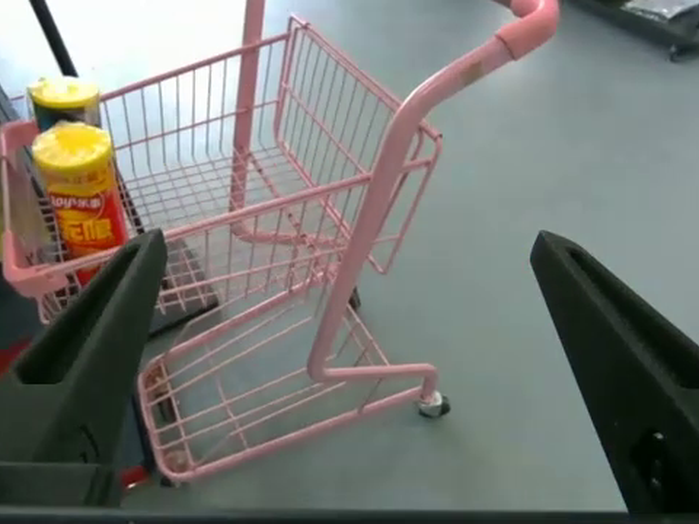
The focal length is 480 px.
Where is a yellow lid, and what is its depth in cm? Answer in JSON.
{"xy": [73, 144], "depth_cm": 44.3}
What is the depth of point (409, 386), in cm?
115.1
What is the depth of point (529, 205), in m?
1.595
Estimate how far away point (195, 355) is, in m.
1.167
